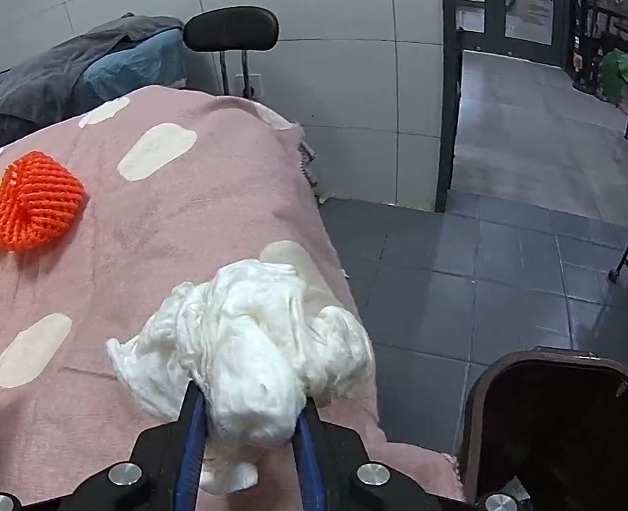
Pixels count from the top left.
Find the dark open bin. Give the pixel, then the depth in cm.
[566, 452], 41.8 centimetres
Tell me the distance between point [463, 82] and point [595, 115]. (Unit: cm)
105.0 centimetres
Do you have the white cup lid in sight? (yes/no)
no
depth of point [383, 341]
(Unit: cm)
103.7 centimetres
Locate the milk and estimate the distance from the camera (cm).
not in this picture
